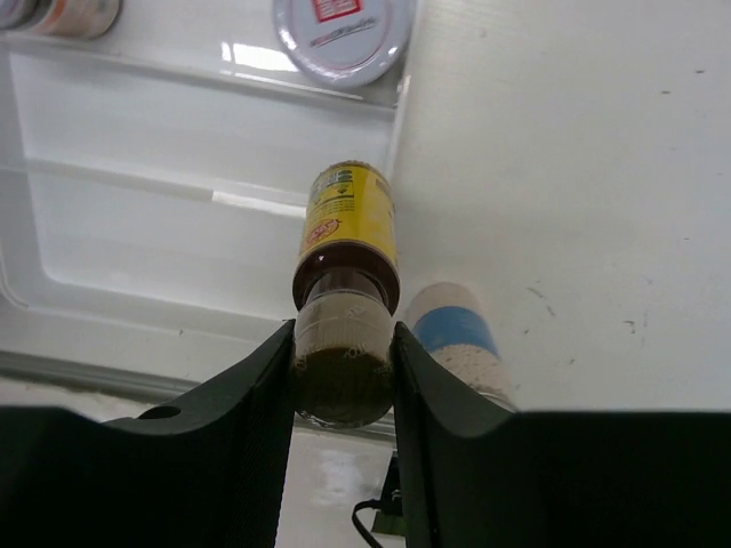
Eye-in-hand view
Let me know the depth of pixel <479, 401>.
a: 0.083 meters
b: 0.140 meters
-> a
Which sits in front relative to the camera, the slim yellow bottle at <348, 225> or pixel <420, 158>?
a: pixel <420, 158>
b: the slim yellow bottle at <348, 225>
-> b
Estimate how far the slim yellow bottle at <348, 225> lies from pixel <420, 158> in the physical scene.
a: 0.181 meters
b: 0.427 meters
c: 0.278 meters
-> a
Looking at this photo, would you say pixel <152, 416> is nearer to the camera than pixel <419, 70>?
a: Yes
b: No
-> a
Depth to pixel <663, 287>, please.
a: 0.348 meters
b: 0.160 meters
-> a
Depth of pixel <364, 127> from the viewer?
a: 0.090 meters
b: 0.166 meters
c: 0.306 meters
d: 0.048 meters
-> c
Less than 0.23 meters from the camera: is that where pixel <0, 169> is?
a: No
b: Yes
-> a
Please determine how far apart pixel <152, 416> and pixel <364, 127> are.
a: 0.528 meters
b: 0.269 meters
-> b
